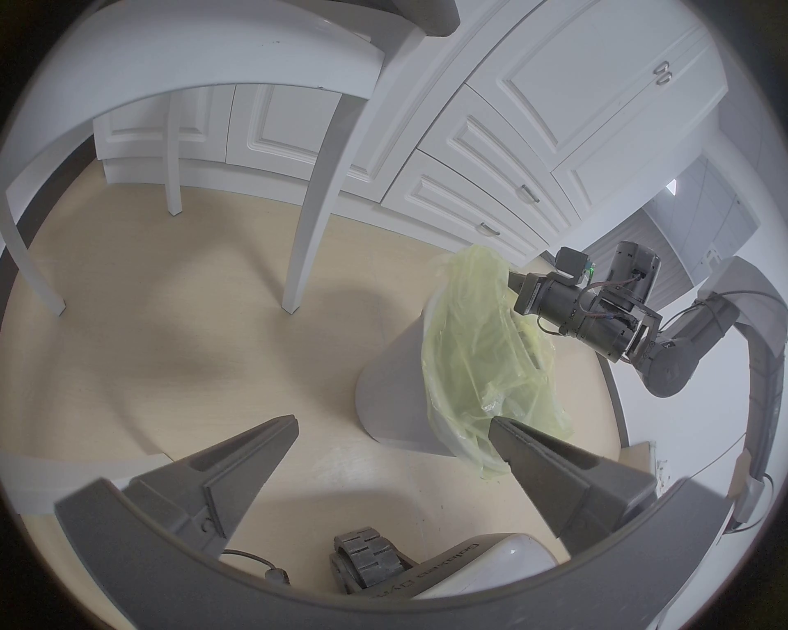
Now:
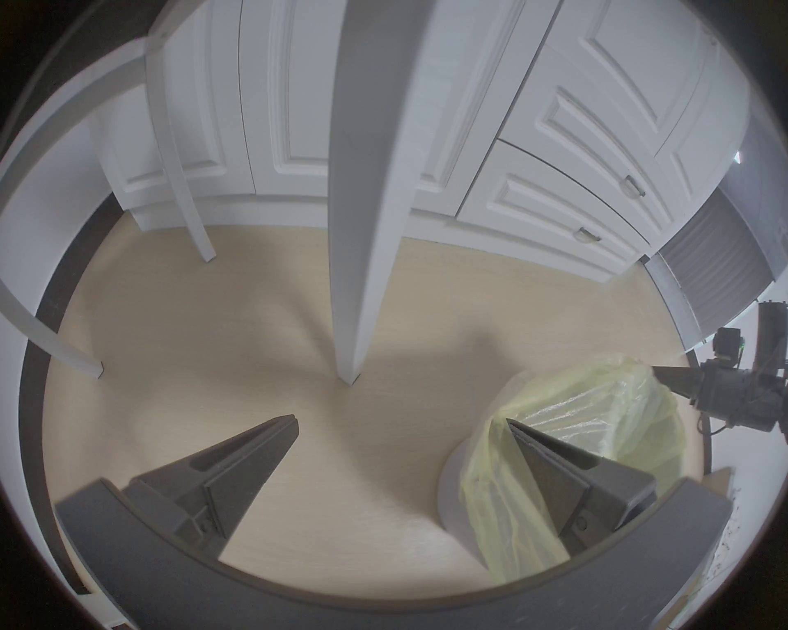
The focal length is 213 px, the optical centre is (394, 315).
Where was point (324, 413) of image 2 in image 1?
[267, 332]
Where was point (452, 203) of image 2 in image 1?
[378, 192]
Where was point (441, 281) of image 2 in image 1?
[364, 250]
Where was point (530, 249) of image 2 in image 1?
[440, 237]
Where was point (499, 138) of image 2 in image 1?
[417, 148]
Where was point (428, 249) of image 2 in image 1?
[356, 227]
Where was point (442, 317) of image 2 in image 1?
[362, 275]
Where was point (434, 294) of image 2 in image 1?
[357, 259]
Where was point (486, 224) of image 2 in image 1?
[404, 212]
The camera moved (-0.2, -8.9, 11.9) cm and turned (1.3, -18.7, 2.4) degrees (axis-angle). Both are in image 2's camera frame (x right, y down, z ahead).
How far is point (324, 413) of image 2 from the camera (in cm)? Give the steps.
Same point in image 1: (267, 332)
Lens distortion: too large to triangulate
Estimated depth ≈ 26.4 cm
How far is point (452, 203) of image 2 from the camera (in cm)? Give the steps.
Same point in image 1: (378, 192)
Lens distortion: too large to triangulate
Estimated depth ≈ 38.6 cm
